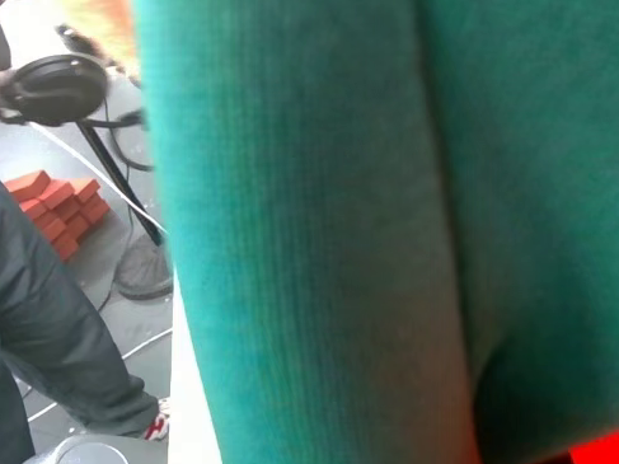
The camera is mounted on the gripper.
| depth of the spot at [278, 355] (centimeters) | 5.5 |
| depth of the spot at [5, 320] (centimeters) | 76.3 |
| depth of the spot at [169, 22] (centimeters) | 4.9 |
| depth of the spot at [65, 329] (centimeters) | 84.0 |
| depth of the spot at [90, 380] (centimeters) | 92.1 |
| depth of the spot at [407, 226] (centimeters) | 5.6 |
